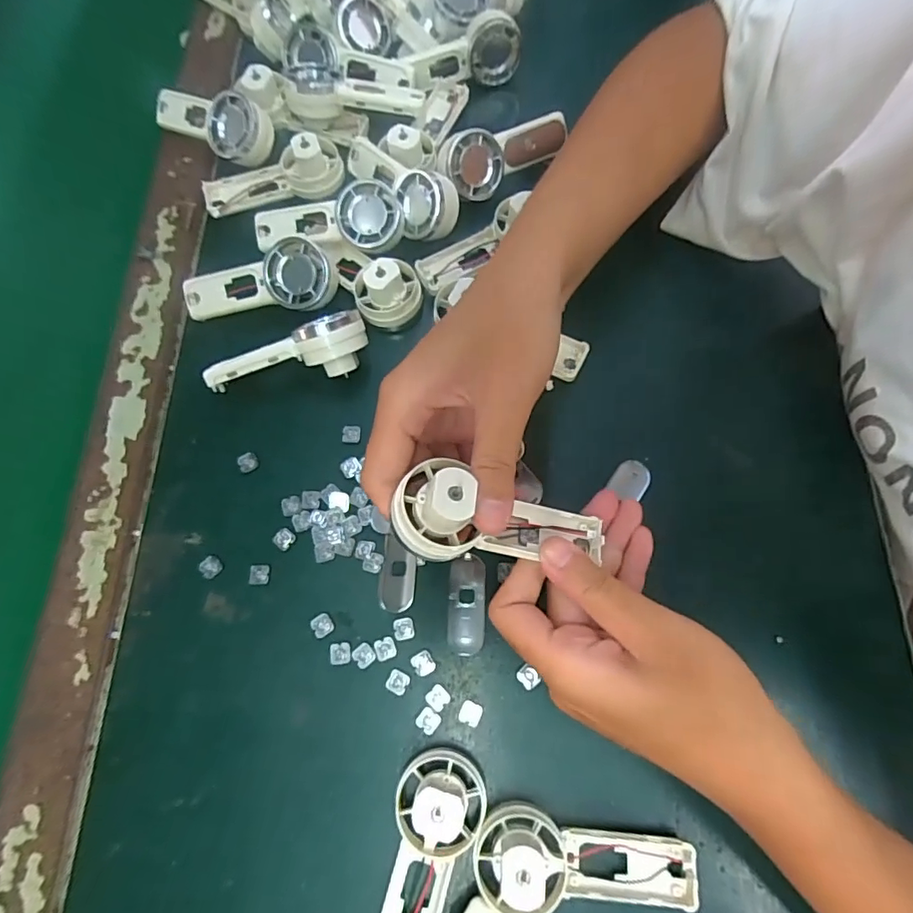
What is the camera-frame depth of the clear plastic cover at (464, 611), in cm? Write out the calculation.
Opposite edges: (467, 554), (465, 656)
True span parallel to the image plane ≈ 5.3 cm
Span in pixels = √((467 - 465)² + (656 - 554)²) = 102 px
Focal length ≈ 530 px
Distance = focal length · true span / span in pixels = 530 · 5.3 / 102 = 27.5 cm
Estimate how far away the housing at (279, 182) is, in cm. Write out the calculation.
Opposite edges: (201, 185), (343, 160)
True span parallel to the image plane ≈ 9.4 cm
Span in pixels = √((343 - 201)² + (185 - 160)²) = 144 px
Distance = focal length · true span / span in pixels = 530 · 9.4 / 144 = 34.6 cm
